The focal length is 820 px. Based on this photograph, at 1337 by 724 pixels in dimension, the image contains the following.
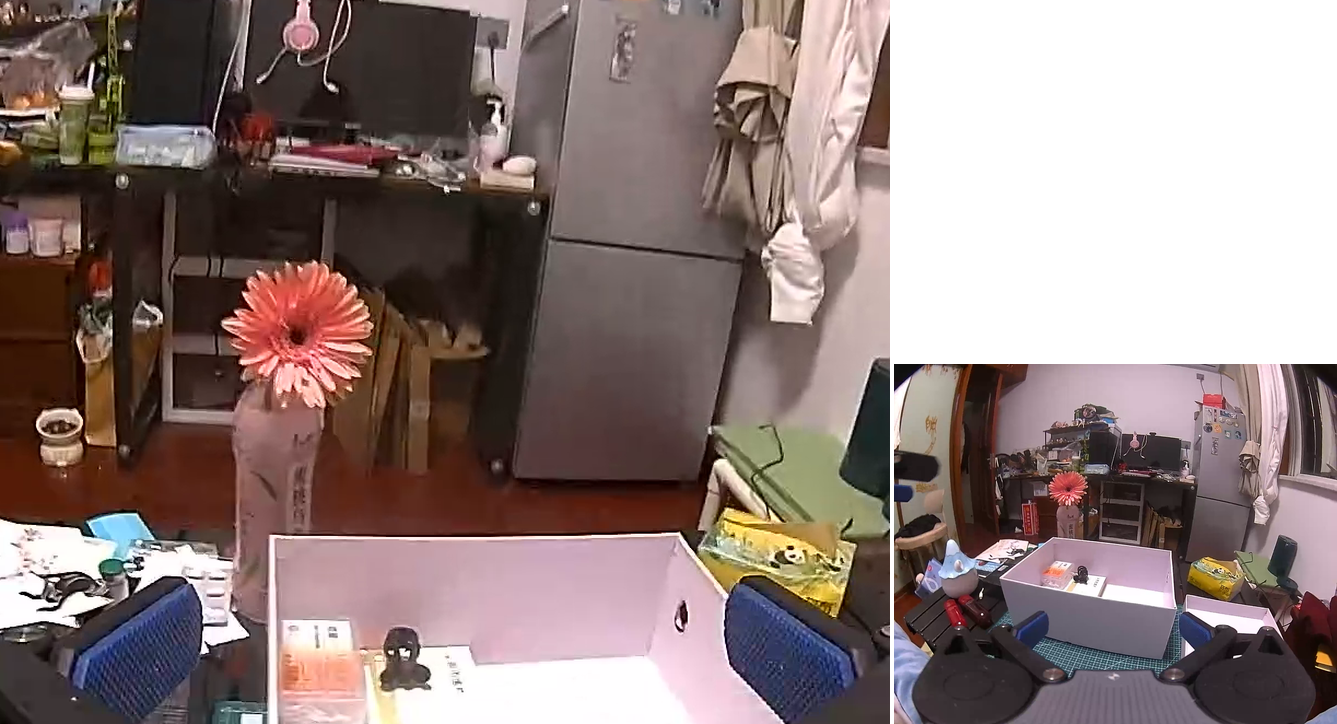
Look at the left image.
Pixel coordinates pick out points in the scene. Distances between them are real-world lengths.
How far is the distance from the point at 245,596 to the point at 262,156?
138.9 cm

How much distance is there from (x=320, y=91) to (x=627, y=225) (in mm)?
859

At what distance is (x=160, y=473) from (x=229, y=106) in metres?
0.92

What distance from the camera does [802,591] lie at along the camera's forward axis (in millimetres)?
611

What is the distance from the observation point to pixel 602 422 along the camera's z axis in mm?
1959

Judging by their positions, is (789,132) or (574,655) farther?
(789,132)

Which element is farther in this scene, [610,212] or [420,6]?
[420,6]

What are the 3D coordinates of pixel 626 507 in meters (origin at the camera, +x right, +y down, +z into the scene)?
(0.446, 0.357, 1.957)

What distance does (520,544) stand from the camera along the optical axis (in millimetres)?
534

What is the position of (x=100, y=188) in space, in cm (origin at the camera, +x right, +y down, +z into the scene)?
(-86.3, -43.9, 188.8)

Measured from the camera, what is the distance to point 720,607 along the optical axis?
48.6cm

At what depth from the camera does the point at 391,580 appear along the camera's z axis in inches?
20.70

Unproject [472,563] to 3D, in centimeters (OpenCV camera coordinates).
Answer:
(1.8, 13.4, 53.3)

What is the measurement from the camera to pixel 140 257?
6.178ft

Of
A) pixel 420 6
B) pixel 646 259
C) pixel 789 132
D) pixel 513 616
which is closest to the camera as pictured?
pixel 513 616

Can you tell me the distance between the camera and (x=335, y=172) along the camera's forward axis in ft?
5.55

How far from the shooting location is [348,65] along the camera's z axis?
2.02 metres

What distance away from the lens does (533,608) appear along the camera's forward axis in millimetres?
553

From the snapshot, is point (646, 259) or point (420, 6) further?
point (420, 6)

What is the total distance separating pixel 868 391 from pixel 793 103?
61.7 cm

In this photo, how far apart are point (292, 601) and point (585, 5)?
59.30 inches

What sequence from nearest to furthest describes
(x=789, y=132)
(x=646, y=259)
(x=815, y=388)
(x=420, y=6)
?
(x=789, y=132) → (x=815, y=388) → (x=646, y=259) → (x=420, y=6)

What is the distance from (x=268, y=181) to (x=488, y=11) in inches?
34.36
